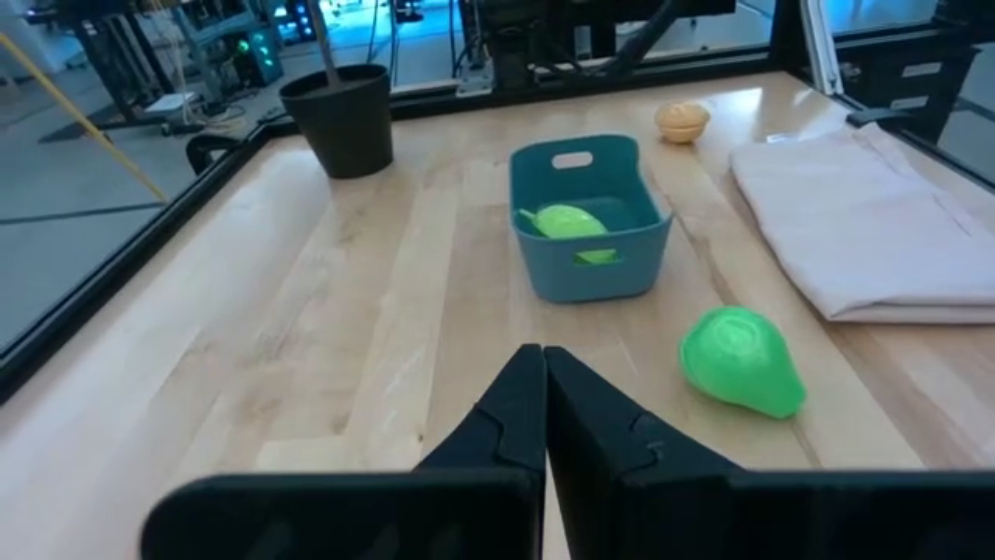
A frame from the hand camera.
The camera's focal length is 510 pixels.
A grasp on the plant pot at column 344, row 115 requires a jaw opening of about 9.5 cm.
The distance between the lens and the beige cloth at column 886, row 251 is 32.4 cm.
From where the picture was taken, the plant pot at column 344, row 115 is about 52.2 cm away.
